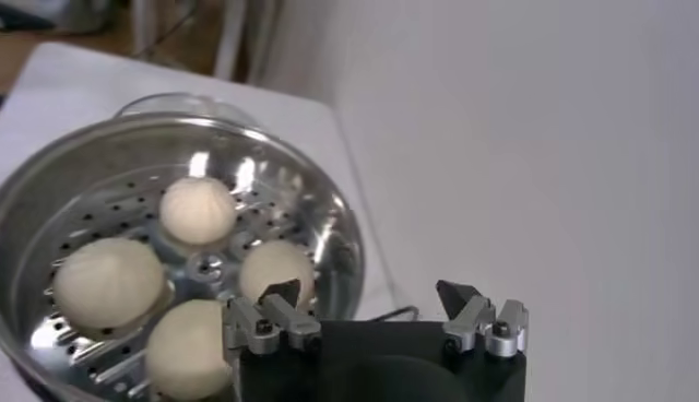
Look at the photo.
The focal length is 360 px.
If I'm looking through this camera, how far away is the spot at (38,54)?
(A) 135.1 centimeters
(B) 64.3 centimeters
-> B
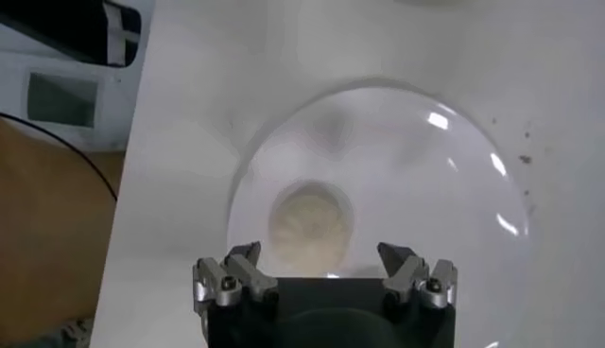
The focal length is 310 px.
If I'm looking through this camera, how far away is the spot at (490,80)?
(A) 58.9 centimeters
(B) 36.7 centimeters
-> B
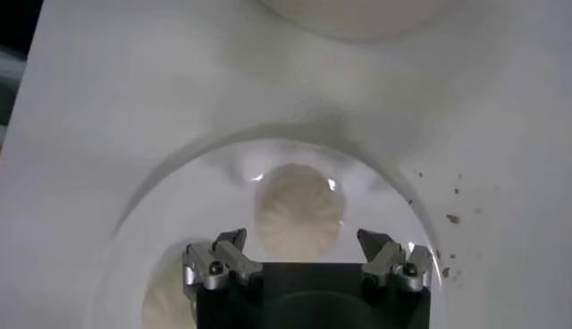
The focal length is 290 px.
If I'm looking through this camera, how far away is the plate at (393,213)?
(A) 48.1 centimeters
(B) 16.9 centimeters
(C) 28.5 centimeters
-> C
